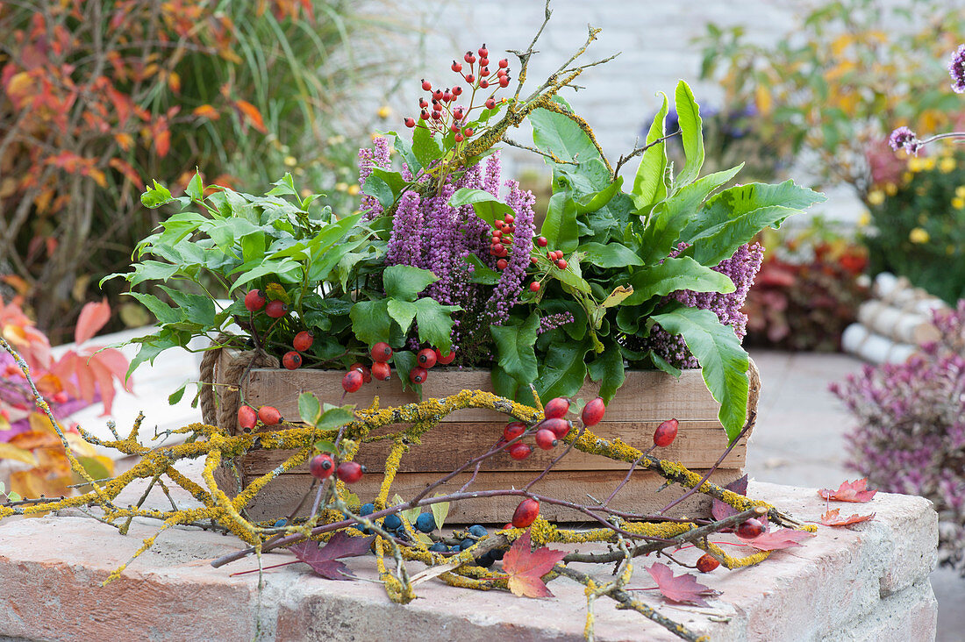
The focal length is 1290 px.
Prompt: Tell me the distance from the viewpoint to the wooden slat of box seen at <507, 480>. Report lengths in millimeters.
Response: 955

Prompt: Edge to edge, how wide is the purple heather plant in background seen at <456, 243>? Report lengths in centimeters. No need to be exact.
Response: 16

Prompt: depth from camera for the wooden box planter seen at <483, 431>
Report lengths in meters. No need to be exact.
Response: 0.94

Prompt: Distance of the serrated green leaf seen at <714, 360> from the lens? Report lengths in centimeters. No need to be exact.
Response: 87

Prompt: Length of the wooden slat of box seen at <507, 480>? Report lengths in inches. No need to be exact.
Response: 14

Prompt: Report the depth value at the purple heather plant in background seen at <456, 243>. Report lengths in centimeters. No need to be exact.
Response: 95

